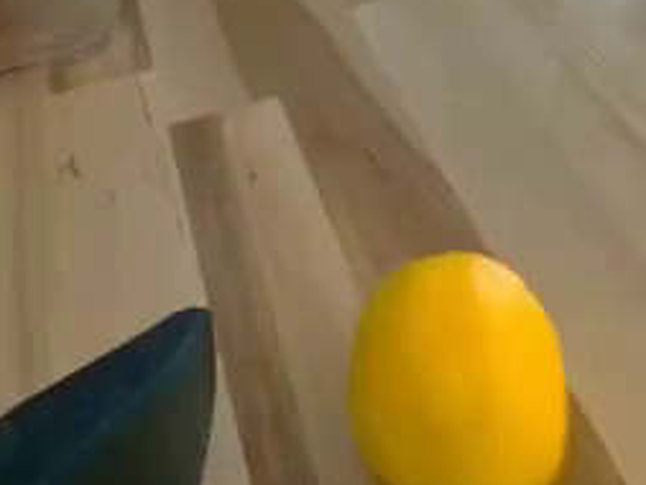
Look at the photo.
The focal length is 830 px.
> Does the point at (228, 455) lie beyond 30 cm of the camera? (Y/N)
N
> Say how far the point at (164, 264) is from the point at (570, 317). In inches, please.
That's roughly 5.1 in.
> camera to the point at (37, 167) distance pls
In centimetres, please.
31.4 cm, roughly.
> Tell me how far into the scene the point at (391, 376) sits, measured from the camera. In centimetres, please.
The camera is 18.7 cm from the point at (391, 376).
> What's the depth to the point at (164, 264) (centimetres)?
The depth is 27.2 cm.
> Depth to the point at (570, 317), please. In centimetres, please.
23.7 cm.
